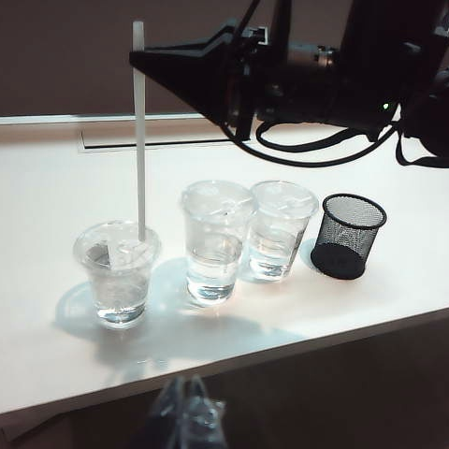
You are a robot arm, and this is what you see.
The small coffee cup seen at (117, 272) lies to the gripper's left.
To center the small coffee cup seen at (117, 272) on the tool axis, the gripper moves 4.4 in left and 7.3 in down.
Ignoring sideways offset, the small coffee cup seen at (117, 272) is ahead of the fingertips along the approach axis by 12.2 in.
